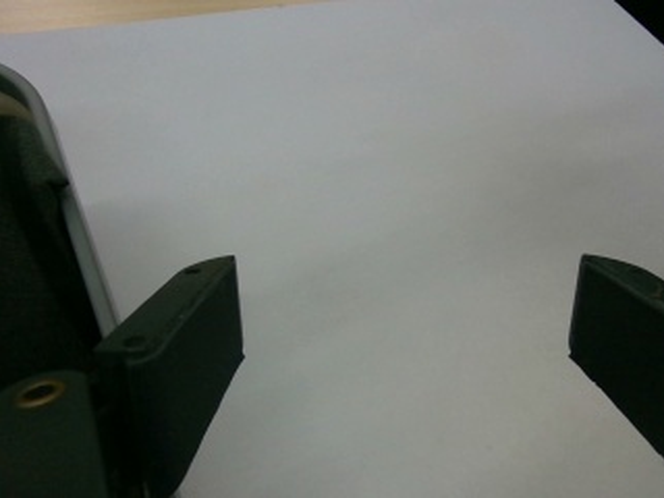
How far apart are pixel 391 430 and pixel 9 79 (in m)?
0.218

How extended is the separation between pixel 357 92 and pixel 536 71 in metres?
0.186

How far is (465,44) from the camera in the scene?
1.329 ft

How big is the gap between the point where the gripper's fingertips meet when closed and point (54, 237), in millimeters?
111

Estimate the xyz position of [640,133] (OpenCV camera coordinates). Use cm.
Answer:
(27.9, -10.4, 38.2)

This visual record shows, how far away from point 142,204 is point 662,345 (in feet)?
0.850

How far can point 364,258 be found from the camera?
0.270 metres

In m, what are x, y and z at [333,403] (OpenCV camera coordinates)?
(0.001, 0.077, 0.224)

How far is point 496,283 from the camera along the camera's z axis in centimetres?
27.6

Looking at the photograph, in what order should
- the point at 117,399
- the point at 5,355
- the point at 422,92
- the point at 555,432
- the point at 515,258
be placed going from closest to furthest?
1. the point at 117,399
2. the point at 5,355
3. the point at 555,432
4. the point at 515,258
5. the point at 422,92

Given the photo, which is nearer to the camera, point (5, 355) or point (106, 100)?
point (5, 355)

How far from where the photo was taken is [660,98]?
0.418 meters

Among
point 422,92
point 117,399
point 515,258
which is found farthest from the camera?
point 422,92

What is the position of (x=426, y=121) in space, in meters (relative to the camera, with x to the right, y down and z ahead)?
(0.073, -0.098, 0.342)

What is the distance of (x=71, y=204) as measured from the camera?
0.509 ft

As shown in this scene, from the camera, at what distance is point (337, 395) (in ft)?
0.742

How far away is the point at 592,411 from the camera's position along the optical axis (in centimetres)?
24.0

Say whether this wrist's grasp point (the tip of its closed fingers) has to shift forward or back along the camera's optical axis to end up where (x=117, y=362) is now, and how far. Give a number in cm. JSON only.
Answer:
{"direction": "back", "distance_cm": 4.6}

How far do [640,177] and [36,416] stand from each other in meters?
0.421

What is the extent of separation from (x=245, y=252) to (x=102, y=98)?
0.144 m

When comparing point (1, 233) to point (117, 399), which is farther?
point (1, 233)

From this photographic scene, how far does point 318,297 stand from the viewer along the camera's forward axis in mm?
252

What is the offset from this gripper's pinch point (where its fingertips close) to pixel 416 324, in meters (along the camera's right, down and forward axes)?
(0.028, 0.035, 0.141)

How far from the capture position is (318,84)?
1.120ft

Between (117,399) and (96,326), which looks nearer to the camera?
(117,399)

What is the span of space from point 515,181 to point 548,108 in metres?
0.104

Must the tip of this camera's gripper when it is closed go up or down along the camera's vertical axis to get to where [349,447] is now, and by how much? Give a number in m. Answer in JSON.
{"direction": "down", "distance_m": 0.087}
